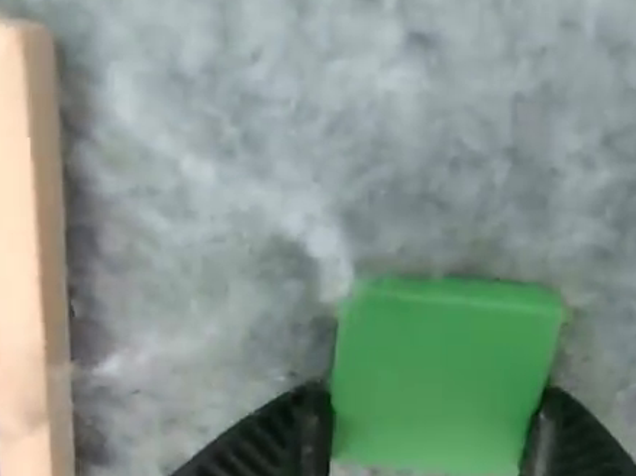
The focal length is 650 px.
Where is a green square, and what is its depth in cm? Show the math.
Location: (448, 365)
Opposite edges: (334, 361), (545, 386)
Size in pixels = √((545 - 334)² + (386 - 361)²) = 212 px
Real size ≈ 3.5 cm
Distance = focal length · real size / size in pixels = 650 · 3.5 / 212 = 10.7 cm
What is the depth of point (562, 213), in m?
0.104
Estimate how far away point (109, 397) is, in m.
0.120
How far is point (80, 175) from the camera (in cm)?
10.4
